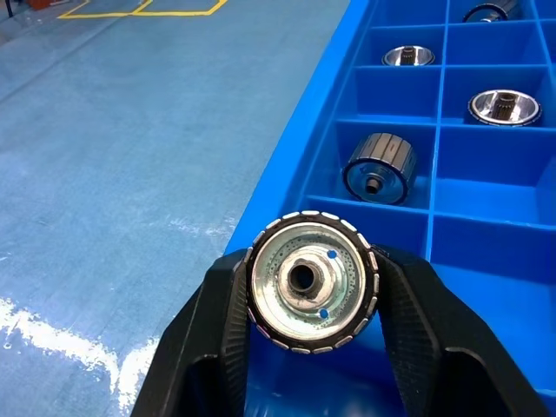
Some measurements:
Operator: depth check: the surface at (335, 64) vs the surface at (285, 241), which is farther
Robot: the surface at (335, 64)
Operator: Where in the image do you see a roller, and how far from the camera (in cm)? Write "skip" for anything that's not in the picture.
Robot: (312, 293), 9.3 cm
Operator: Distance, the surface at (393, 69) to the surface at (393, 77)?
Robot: about 0.5 cm
